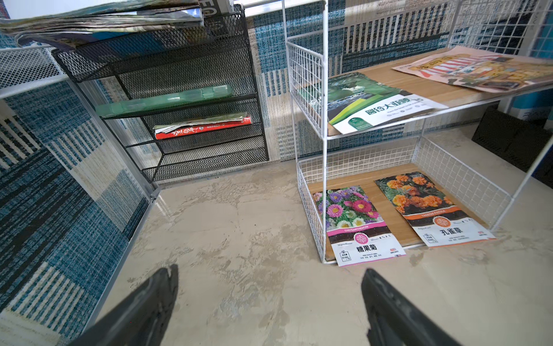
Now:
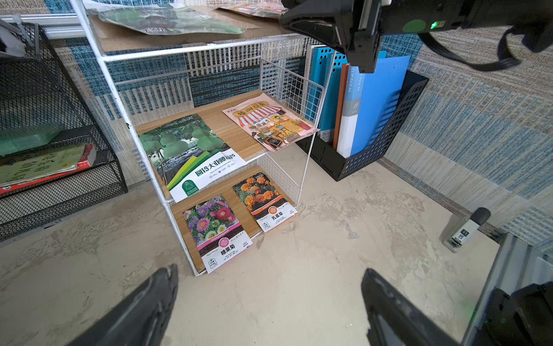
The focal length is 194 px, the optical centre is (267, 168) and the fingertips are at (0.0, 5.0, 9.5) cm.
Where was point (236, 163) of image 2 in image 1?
[429, 105]
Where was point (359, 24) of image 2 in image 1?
out of view
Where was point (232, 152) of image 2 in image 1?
[418, 97]
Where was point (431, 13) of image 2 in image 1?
out of view
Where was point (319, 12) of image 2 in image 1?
out of view
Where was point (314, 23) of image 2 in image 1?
out of view
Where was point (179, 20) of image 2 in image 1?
out of view
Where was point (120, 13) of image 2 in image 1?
out of view
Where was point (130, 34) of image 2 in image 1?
out of view
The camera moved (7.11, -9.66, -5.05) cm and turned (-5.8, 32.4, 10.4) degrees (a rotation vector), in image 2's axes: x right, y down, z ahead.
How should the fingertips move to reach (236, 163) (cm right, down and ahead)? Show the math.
Same point in image 1: (429, 105)
Lens distortion: small
Corrected for the turn = (429, 105) rotated by (5.8, -32.4, -10.4) degrees = (284, 85)
Disparity in y = 85 - 163 = -78 px
Pixels from centre = 85 - 168 = -83 px
Depth = (focal length × move down - pixels from centre × move ahead) / disparity = (194 × (-9.66) - (-83) × (-5.05)) / (-78) = (-1874.04 - 419.15) / (-78) = -2293.19 / (-78) = 29.4 cm
Right of the camera ≈ -4.7 cm
Down from the camera ≈ -0.6 cm
Offset = (right, down, depth) - fingertips = (-4.7, -0.6, 29.4) - (0.0, 5.0, 9.5) = (-4.7, -5.6, 19.9) cm
Between the fingers? no
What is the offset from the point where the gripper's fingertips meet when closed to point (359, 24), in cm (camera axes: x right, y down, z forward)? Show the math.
Same point in image 1: out of view, so can't triangulate
Estimated depth ≈ 14.8 cm
Right of the camera ≈ 7.1 cm
Down from the camera ≈ -10.3 cm
Offset = (right, down, depth) - fingertips = (7.1, -10.3, 14.8) - (0.0, 5.0, 9.5) = (7.1, -15.3, 5.3) cm
Between the fingers? no
